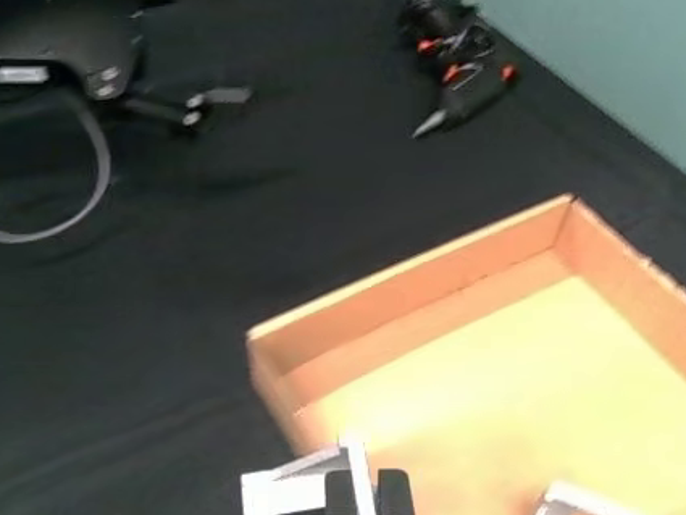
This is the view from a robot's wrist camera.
Straight-line distance, the point at column 215, row 367 to the point at column 168, row 326? I need it in m.
0.036 metres
i need the depth for the point at column 291, row 262
I need it in m.
0.372 metres
What's the depth to the point at column 268, row 372? I need it in m.
0.282 metres
